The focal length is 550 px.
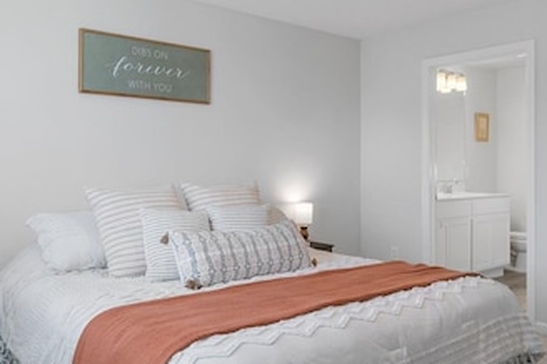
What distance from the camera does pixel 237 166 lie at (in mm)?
4219

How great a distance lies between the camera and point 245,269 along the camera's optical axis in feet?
9.07

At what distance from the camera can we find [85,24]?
336 centimetres

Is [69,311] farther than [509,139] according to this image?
No

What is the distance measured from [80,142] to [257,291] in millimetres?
1622

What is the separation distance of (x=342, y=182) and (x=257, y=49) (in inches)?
57.4

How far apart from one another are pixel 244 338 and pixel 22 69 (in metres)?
2.22

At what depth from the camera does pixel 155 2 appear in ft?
12.2

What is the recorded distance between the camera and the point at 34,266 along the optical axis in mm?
2803

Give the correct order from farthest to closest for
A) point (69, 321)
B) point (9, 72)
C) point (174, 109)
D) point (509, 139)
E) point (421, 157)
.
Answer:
point (509, 139) → point (421, 157) → point (174, 109) → point (9, 72) → point (69, 321)

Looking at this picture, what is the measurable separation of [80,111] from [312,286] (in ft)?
6.03

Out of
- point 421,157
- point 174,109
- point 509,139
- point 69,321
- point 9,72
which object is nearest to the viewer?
point 69,321

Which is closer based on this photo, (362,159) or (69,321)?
(69,321)

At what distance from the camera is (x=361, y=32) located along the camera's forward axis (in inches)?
194

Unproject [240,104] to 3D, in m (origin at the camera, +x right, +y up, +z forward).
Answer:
(-0.26, 0.60, 4.26)

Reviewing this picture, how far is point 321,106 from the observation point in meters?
4.85

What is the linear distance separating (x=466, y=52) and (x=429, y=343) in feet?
9.59

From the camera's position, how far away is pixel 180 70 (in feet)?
12.6

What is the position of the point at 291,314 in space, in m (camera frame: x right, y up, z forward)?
(0.06, -0.48, 2.03)

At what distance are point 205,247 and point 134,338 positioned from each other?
2.99 ft

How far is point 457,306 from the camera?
2.38 meters

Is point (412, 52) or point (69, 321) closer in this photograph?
point (69, 321)

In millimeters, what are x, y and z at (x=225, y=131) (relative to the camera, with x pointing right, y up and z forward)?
(-367, 383, 4145)
